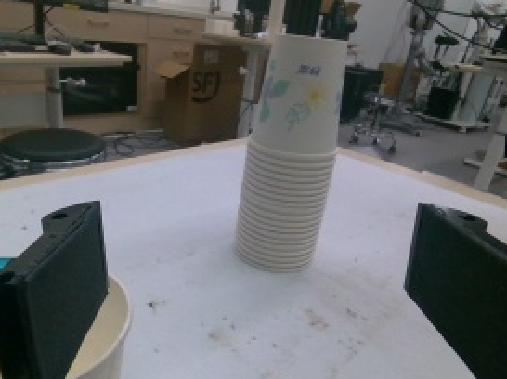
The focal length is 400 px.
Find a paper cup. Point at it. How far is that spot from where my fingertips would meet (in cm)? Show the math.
Where the fingertips would meet: at (255, 247), depth ≈ 11.4 cm
Paper cup: at (296, 117), depth ≈ 28.6 cm
Forward = object depth - fingertip depth = 28.6 - 11.4 = 17.2 cm
Right of the fingertips ≈ 4.4 cm
Down from the fingertips ≈ -8.0 cm
Distance = √(forward² + right² + down²) = √(17.2² + 4.4² + (-8.0)²) = 19.5 cm
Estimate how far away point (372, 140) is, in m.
3.362
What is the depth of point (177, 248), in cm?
35.4
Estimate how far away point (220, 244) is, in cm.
36.9
